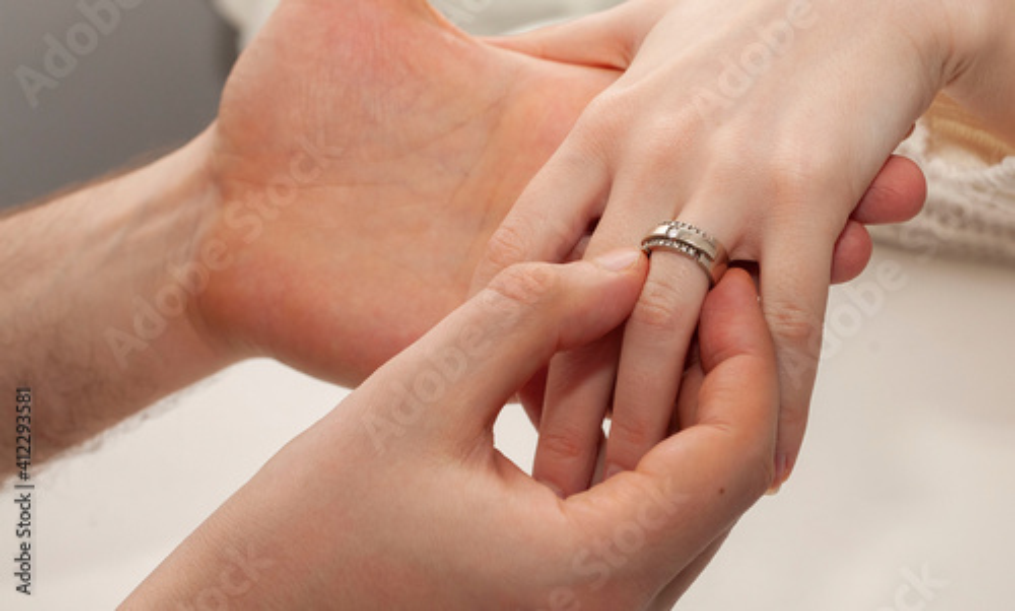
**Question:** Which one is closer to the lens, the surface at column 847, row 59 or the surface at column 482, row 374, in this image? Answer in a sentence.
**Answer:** Of the surface at column 482, row 374 and the surface at column 847, row 59, the one nearer the lens is the surface at column 482, row 374.

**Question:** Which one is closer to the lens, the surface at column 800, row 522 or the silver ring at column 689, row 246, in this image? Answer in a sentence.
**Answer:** Of the silver ring at column 689, row 246 and the surface at column 800, row 522, the one nearer the lens is the silver ring at column 689, row 246.

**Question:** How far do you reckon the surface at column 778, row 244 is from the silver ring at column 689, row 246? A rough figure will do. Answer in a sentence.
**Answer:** Going straight from the surface at column 778, row 244 to the silver ring at column 689, row 246 covers 2 cm.

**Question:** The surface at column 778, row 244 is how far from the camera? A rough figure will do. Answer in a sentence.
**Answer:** The camera is separated from the surface at column 778, row 244 by 37 cm.

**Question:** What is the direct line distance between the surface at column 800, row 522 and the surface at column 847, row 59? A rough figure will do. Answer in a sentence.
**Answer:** The segment joining the surface at column 800, row 522 and the surface at column 847, row 59 has a length of 16 cm.

